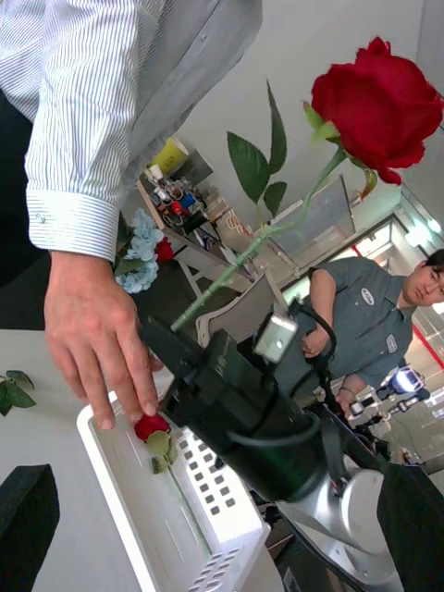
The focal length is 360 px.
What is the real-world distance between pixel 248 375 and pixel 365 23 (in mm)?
2947

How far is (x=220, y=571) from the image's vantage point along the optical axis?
2.080 ft

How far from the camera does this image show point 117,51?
14.62 inches

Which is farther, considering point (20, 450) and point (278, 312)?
point (20, 450)

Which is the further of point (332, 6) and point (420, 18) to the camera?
point (420, 18)

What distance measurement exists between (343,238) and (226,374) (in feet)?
17.444

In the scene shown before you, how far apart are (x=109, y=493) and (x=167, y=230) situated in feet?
4.919

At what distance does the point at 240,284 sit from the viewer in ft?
14.477

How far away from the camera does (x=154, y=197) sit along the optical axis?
2.054m

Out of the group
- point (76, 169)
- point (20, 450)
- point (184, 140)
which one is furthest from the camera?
point (184, 140)

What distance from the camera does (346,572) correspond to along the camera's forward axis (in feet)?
1.126

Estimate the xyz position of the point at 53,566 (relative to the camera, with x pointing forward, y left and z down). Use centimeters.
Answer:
(47.2, 22.0, 35.7)

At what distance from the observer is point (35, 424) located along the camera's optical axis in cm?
57.4

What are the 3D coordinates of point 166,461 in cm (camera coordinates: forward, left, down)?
(74.0, 11.1, 33.8)

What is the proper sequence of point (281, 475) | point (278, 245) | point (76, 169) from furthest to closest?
point (278, 245) > point (76, 169) > point (281, 475)

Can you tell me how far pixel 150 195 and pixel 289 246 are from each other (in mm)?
2891

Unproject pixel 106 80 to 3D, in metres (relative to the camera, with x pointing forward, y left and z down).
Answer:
(0.364, 0.115, -0.219)

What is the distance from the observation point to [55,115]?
0.351 metres

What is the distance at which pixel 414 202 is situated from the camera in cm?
474.7

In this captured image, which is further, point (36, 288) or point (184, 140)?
point (184, 140)

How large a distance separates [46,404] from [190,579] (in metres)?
0.400

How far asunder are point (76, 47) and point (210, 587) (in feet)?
2.550

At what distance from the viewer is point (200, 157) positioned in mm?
2530
